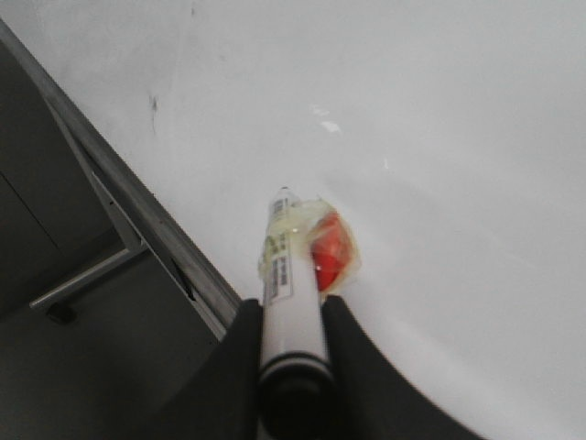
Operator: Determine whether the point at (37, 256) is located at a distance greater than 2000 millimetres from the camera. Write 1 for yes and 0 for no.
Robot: 0
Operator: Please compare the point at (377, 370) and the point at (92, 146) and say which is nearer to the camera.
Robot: The point at (377, 370)
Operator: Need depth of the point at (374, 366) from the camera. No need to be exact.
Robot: About 80 millimetres
